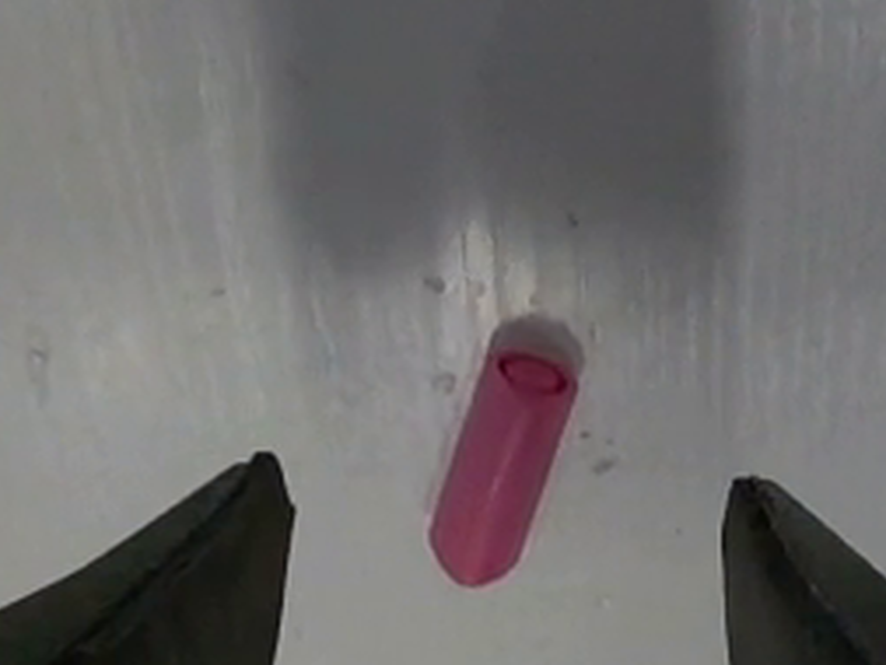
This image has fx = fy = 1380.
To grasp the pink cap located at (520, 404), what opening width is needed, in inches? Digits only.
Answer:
0.5
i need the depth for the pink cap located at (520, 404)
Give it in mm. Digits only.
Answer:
175
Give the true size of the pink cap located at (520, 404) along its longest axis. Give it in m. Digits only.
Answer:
0.033
